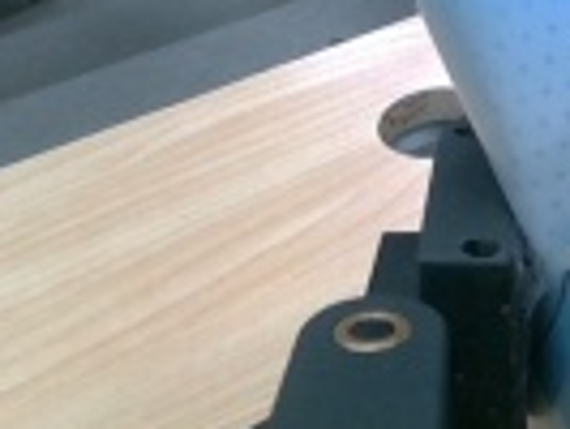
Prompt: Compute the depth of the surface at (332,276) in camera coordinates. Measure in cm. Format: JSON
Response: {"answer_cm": 33.2}

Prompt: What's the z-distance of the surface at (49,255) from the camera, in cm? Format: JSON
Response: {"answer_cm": 37.2}

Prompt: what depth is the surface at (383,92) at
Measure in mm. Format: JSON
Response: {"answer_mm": 413}

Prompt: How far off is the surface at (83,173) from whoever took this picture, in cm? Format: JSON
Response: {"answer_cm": 40.7}

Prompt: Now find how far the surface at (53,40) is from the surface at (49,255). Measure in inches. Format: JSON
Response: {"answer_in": 58.3}

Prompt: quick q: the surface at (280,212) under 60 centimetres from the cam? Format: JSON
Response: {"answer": true}

